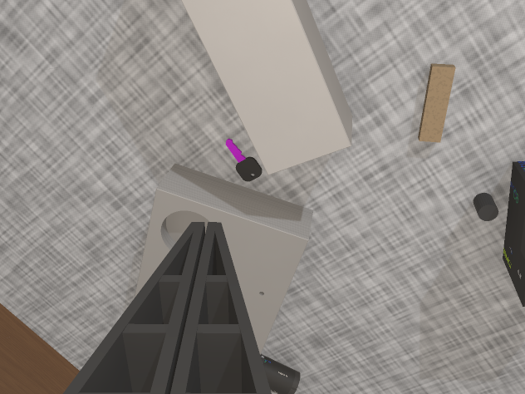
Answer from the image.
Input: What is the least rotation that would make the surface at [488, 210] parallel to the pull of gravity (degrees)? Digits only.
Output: 90
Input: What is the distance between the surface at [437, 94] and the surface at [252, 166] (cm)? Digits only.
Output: 17.5
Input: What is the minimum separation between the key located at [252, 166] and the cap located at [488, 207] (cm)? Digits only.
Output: 19.6
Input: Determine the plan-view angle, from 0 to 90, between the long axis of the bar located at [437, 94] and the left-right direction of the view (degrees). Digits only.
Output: 89
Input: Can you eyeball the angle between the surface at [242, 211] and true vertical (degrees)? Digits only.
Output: 0
